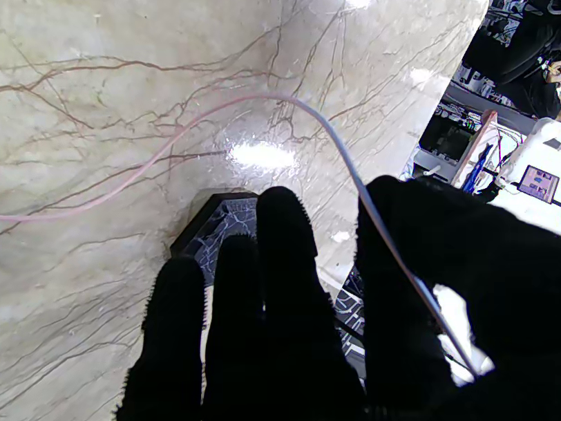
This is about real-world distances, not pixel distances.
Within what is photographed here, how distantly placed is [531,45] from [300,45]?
9.247 feet

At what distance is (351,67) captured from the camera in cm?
36.6

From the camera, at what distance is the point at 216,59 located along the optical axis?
22.9 cm

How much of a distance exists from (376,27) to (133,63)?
26.4 cm

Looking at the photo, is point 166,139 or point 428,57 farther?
point 428,57

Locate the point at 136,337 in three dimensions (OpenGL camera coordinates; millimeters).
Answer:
(-114, -101, -313)

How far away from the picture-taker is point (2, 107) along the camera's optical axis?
15.8cm

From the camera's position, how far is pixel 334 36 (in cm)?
31.7

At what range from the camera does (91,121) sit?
19.0cm

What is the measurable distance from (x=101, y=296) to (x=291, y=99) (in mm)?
192

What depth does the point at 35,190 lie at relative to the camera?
186 millimetres

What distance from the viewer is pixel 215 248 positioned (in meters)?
0.308

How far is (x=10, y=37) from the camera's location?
14.8 centimetres

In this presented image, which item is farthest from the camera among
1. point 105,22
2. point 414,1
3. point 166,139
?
point 414,1

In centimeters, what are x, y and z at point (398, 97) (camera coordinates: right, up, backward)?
(16.7, 15.9, -51.7)

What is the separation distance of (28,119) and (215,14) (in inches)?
4.32

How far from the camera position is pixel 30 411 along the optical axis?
260mm

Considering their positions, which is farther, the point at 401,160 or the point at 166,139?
the point at 401,160

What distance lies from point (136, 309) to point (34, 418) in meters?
0.092

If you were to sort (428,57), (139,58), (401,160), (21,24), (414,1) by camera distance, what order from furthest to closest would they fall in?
(401,160) > (428,57) > (414,1) > (139,58) > (21,24)

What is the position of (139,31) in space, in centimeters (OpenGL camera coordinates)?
(-6.7, 8.5, -18.5)

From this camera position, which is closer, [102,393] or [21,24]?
[21,24]

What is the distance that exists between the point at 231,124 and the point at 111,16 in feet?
0.361
